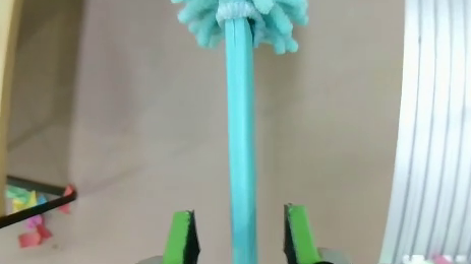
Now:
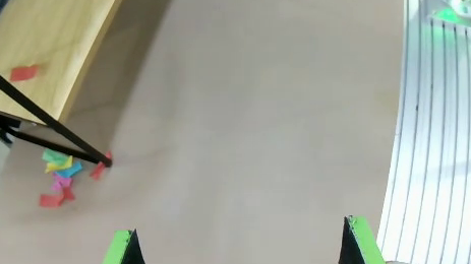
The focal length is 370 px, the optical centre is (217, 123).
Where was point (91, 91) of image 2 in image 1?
[30, 109]
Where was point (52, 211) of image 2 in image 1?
[35, 250]
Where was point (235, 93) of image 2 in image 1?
[197, 87]
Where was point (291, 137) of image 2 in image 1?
[274, 136]
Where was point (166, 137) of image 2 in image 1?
[127, 155]
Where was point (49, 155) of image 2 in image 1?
[11, 192]
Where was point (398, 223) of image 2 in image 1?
[403, 182]
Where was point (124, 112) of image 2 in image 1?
[73, 130]
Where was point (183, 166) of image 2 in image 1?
[154, 187]
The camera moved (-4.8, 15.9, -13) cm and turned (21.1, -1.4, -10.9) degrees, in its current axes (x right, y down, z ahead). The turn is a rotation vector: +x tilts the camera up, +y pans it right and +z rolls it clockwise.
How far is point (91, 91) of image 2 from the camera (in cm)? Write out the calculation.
Match in image 1: (30, 109)
Lens distortion: too large to triangulate
Estimated depth ≈ 59.6 cm
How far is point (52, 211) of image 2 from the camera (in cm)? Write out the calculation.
Match in image 1: (35, 250)
Lens distortion: too large to triangulate
Estimated depth ≈ 52.5 cm
